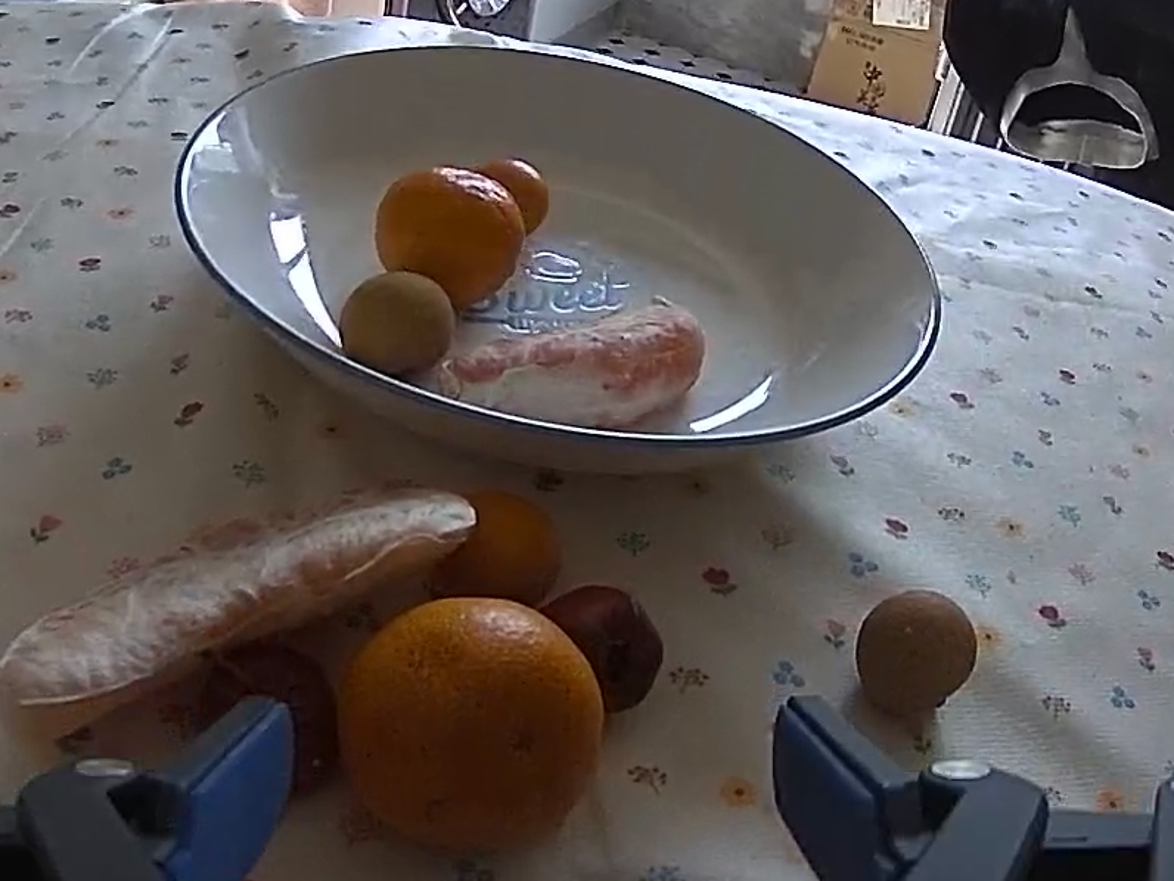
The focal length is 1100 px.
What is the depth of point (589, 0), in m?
2.46
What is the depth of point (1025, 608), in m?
0.25
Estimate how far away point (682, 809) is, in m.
0.20
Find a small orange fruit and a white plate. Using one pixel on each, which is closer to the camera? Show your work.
Small orange fruit: pixel (471, 713), depth ≈ 16.6 cm
White plate: pixel (676, 194), depth ≈ 35.1 cm
Compare the depths: 16.6 < 35.1
Answer: small orange fruit
